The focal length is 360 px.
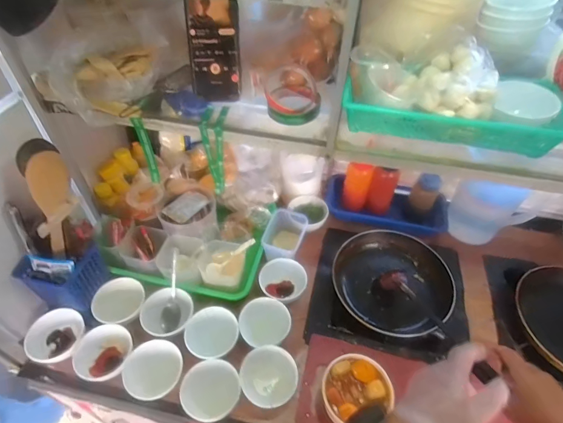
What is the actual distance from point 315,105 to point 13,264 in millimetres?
563

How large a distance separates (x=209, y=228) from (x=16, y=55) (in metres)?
0.427

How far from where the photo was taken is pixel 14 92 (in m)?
0.534

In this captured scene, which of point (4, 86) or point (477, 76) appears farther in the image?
point (4, 86)

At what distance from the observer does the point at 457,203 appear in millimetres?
803

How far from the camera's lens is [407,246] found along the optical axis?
0.797m

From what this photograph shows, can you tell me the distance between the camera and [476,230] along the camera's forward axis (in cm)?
80.7

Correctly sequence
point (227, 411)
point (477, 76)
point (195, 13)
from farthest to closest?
point (227, 411), point (195, 13), point (477, 76)

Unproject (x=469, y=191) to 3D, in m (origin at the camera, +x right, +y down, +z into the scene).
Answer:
(0.414, -0.043, 0.782)

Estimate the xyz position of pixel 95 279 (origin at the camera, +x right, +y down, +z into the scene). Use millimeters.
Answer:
(-342, 126, 655)

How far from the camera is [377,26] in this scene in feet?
1.761

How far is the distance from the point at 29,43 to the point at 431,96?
59.4 cm

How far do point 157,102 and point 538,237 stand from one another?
93.9cm

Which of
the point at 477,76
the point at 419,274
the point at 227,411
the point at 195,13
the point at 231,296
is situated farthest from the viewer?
the point at 419,274

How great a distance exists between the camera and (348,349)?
25.41 inches

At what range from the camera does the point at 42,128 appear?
1.953 ft

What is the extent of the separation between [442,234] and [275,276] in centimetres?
40.7

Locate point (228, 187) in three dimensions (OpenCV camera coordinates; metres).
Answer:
(-0.122, -0.055, 0.821)

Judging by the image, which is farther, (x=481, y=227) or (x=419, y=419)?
(x=481, y=227)

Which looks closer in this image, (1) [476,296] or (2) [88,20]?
(2) [88,20]

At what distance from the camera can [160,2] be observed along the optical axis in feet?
2.013

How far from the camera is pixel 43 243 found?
609 millimetres

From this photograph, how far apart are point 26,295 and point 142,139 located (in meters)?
0.349
